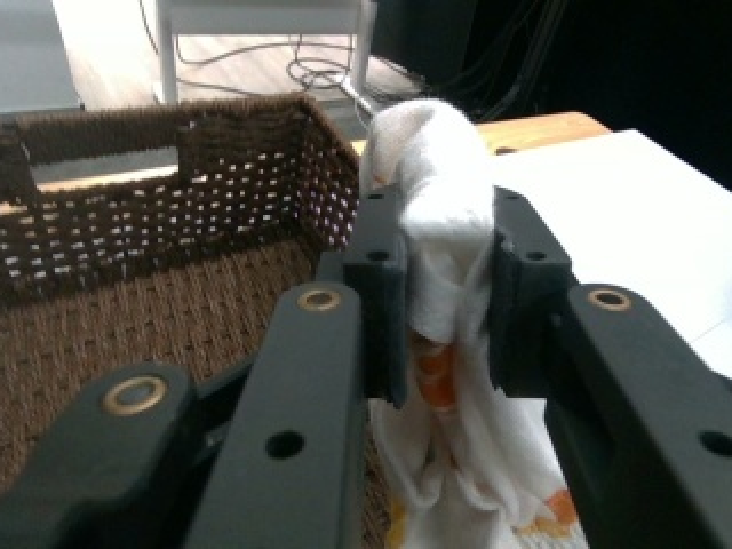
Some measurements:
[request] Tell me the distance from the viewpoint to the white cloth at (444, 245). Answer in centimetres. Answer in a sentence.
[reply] I'd estimate 9.3 cm.
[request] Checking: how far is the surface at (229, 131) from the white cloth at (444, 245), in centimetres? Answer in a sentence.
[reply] They're about 27.7 cm apart.
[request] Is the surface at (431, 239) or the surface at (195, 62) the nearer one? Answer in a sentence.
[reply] I'd say the surface at (431, 239).
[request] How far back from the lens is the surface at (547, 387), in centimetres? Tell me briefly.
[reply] About 8.7 cm from the camera.
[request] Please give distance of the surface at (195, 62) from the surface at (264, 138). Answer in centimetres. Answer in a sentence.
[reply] It's about 194.4 cm.
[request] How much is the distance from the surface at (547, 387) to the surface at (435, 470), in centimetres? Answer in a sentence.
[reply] They're about 3.9 cm apart.
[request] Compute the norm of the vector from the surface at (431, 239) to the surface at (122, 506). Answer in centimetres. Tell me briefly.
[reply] 6.4 cm or so.
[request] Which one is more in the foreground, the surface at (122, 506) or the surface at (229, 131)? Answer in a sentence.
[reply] The surface at (122, 506) sits closer.
